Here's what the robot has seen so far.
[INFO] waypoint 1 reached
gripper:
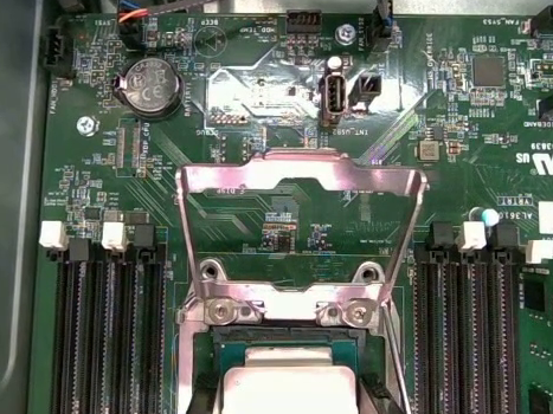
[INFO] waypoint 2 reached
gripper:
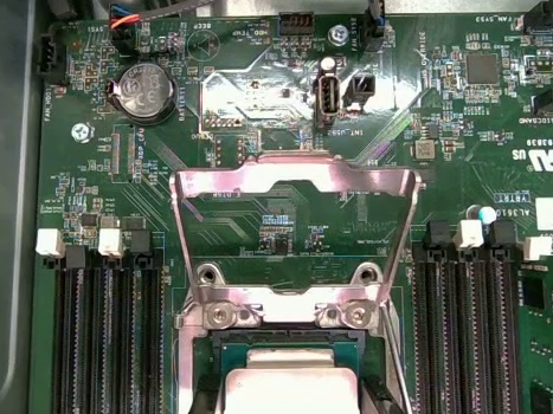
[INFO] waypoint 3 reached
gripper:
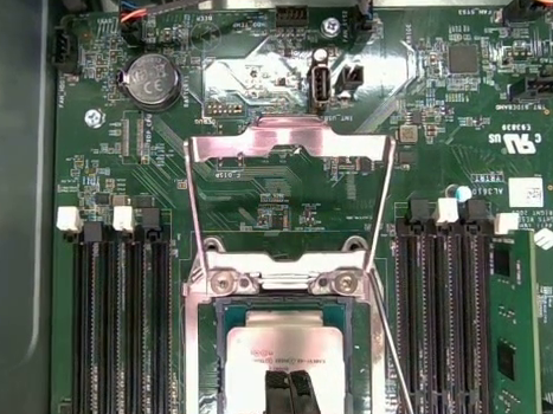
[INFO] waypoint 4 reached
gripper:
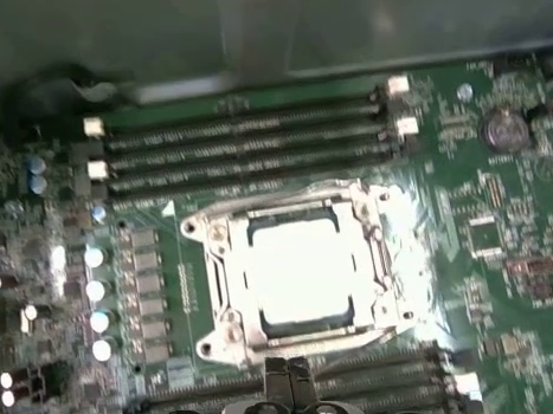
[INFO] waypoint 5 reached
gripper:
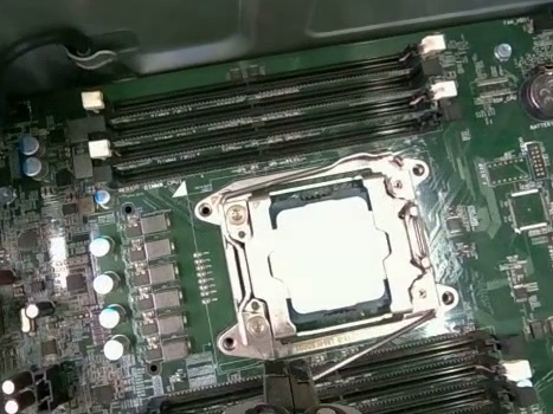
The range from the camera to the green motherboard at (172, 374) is 19 cm.
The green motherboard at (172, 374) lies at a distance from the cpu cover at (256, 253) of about 6 cm.
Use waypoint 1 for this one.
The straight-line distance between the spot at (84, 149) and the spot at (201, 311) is 7 cm.
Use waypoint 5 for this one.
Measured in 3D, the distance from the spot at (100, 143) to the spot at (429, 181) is 14 cm.
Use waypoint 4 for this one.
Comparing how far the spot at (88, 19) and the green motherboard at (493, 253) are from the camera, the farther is the green motherboard at (493, 253).
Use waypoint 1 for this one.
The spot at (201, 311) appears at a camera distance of 16 cm.
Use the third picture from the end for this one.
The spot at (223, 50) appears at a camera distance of 18 cm.
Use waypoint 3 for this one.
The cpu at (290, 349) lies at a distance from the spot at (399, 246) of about 6 cm.
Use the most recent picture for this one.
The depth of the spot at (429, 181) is 21 cm.
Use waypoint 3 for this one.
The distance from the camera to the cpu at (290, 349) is 17 cm.
